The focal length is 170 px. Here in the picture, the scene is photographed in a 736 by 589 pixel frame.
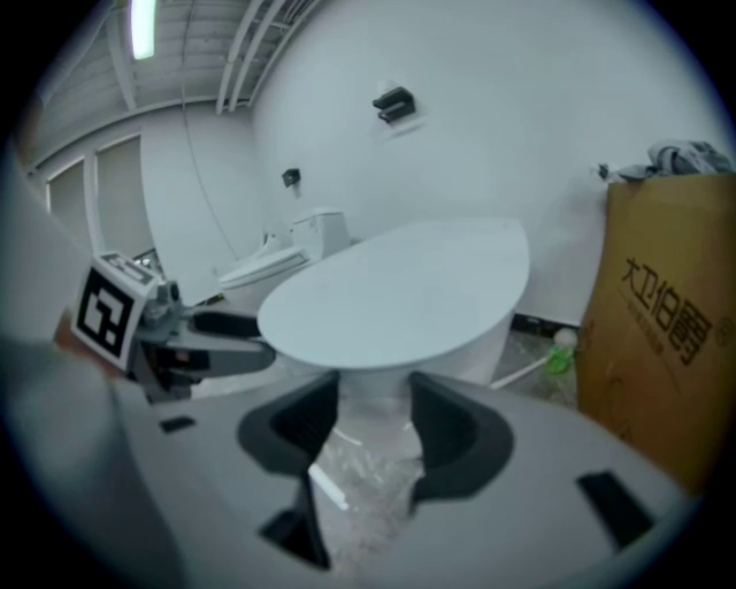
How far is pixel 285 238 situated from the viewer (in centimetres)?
204.1

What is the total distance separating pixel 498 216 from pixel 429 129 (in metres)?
0.482

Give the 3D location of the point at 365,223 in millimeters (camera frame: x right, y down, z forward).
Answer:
(-52, -405, 1063)

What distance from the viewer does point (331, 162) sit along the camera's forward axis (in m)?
1.028

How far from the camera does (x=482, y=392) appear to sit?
6.5cm

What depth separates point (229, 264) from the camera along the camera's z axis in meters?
1.910

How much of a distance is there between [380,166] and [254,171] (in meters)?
2.242

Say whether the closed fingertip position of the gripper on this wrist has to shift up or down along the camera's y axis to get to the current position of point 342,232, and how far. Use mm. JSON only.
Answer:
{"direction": "up", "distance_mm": 361}

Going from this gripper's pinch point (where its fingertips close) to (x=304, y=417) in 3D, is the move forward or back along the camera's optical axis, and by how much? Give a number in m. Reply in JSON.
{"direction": "back", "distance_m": 0.038}

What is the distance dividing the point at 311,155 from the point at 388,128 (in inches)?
29.66

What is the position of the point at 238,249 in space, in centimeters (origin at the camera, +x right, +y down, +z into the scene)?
(-181.6, -51.6, 196.4)

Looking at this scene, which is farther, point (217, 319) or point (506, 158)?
point (506, 158)

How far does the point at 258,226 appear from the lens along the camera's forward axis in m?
2.093

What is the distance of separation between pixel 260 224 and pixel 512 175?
2713 millimetres

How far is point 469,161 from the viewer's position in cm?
55.0

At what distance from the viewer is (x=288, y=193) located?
1582 millimetres

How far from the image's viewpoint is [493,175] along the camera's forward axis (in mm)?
516

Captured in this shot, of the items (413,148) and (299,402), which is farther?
(413,148)

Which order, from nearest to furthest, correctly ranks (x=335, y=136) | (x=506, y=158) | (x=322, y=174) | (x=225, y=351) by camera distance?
(x=225, y=351)
(x=506, y=158)
(x=335, y=136)
(x=322, y=174)

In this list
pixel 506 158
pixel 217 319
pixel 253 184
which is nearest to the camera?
pixel 217 319

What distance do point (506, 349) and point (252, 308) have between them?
45.83 inches

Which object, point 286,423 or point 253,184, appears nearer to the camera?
point 286,423

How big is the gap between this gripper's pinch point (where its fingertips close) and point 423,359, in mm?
40

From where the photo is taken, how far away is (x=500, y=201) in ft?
1.780

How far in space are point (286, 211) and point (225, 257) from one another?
42.66 inches

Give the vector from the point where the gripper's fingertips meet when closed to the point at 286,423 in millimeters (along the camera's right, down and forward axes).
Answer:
(-30, 5, -49)

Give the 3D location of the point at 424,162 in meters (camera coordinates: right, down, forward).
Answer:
(0.234, -0.564, 0.669)
